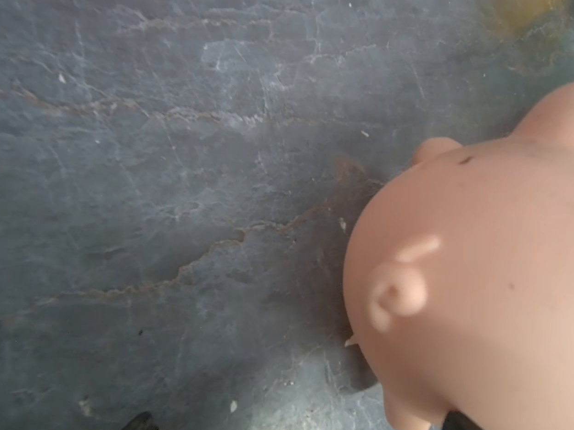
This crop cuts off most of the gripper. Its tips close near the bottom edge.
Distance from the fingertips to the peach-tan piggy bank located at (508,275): 7.1cm.
